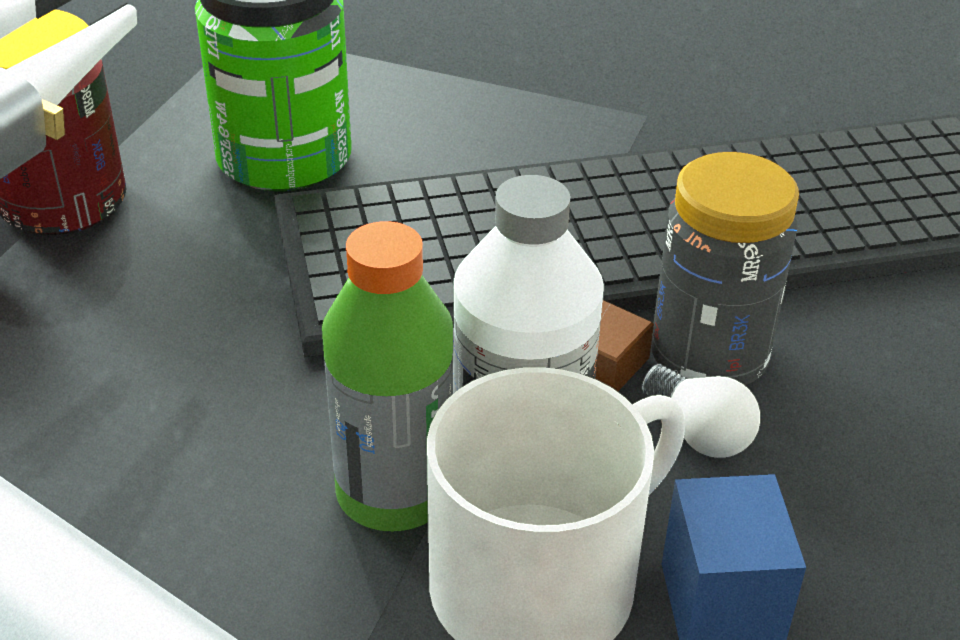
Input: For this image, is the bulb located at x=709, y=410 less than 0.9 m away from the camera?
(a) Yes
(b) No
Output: (a) Yes
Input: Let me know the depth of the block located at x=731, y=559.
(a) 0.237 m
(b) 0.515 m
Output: (b) 0.515 m
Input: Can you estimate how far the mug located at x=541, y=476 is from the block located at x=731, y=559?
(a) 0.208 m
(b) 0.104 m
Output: (b) 0.104 m
